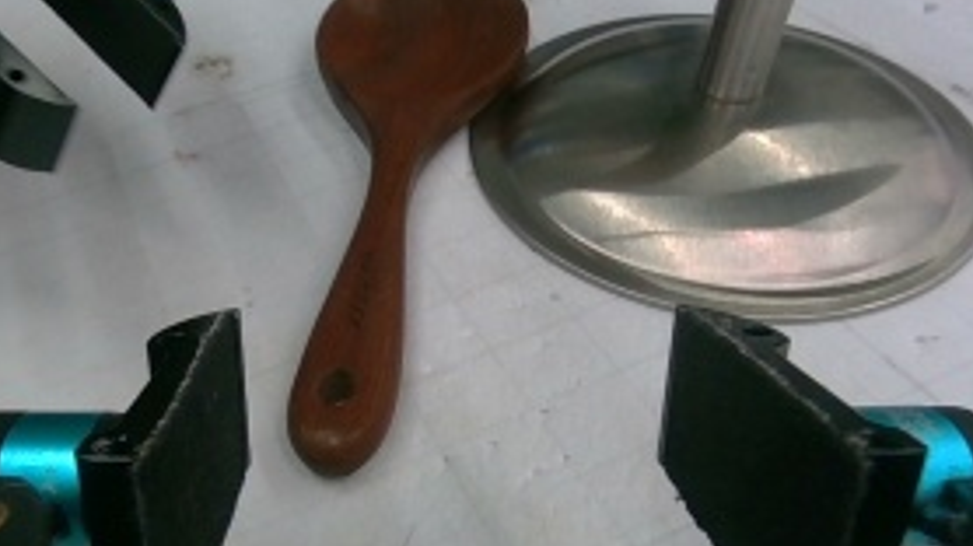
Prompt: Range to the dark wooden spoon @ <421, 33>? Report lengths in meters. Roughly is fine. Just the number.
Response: 0.27

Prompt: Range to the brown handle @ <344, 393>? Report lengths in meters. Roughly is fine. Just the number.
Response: 0.17

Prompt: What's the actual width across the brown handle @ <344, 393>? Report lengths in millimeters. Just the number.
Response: 20

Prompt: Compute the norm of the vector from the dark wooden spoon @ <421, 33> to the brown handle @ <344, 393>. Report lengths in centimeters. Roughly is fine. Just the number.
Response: 16

